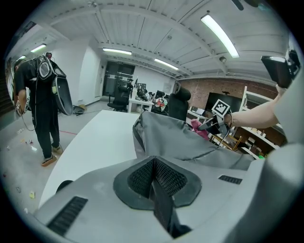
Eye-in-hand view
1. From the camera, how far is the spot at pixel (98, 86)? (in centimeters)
It's roughly 332.3 cm from the lens.
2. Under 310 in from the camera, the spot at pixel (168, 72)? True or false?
True
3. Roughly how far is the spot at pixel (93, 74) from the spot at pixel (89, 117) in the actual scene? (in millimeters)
Close to 2239 mm.
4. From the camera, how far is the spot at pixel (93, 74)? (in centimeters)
It's roughly 236.1 cm from the lens.
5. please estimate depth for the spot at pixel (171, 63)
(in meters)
Its depth is about 2.922 m.
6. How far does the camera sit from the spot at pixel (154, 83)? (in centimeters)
Maybe 457.3 cm.
